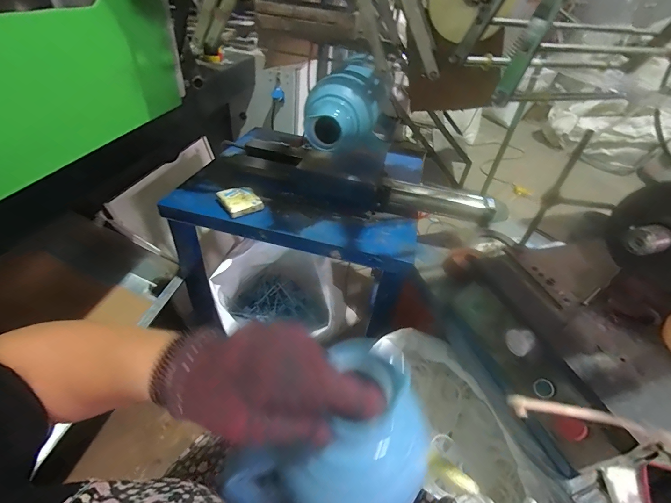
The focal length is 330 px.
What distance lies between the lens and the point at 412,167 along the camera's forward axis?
1.09 meters

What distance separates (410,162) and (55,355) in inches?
40.43

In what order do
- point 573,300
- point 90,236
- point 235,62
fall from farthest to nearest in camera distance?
point 235,62 → point 90,236 → point 573,300

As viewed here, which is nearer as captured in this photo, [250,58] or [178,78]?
[178,78]

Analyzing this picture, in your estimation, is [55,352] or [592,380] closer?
[55,352]

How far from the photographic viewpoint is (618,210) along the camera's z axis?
0.46 m

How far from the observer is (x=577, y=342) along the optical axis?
513 millimetres

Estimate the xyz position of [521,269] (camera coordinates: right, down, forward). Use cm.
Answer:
(35.5, 3.3, 62.0)

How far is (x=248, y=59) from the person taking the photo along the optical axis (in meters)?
1.33

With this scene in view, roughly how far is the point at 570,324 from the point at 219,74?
49.51 inches

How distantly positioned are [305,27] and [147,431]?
1.05m

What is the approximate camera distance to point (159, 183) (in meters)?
1.11

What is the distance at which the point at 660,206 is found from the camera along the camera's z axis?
1.321 feet

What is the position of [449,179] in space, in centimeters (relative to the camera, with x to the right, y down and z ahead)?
(85.4, -53.6, 243.5)

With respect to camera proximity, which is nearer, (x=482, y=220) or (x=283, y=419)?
(x=283, y=419)

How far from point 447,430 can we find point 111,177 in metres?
0.97

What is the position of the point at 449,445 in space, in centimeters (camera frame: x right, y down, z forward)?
(24.2, 41.1, 69.0)

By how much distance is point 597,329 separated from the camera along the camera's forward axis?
53.1 cm

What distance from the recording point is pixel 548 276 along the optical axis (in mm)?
612

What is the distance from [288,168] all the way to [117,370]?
2.260ft

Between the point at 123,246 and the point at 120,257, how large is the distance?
0.138 ft

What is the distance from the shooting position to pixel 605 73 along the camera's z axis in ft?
2.20

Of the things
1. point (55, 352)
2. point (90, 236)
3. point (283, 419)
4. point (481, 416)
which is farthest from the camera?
point (90, 236)
